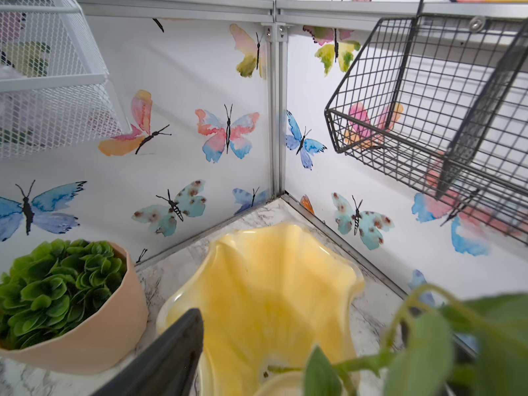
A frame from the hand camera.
1. lateral offset of the yellow vase near (271,289) from the gripper fingers?
2.7 centimetres left
2. Figure out whether the succulent near (60,282) lies left or right of the hand.
Left
3. What forward distance along the gripper's axis separates the fingertips from the succulent near (60,282)?
12.3 centimetres
4. Would a 7 centimetres advance of the TCP along its approach vector fall short of the yellow vase near (271,289)?
Yes
